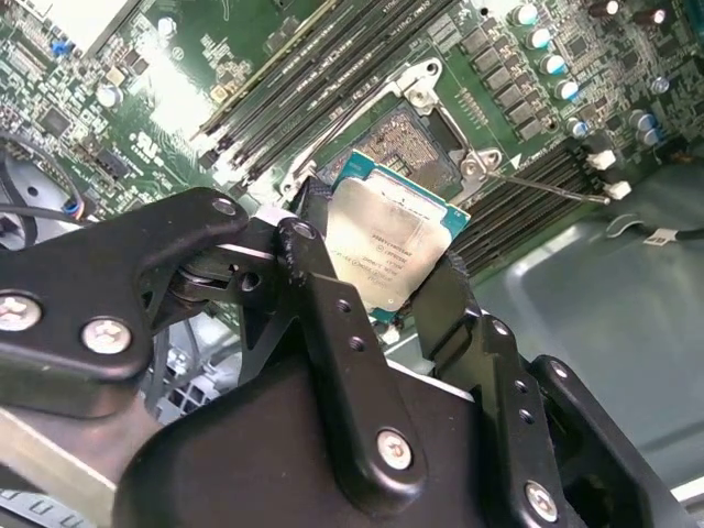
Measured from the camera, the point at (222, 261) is 4.1in away.
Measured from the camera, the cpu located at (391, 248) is 5.9in away.
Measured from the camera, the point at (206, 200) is 4.1in away.
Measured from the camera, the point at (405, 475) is 2.4in away.
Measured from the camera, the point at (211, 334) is 12.1in away.
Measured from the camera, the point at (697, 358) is 6.2in away.
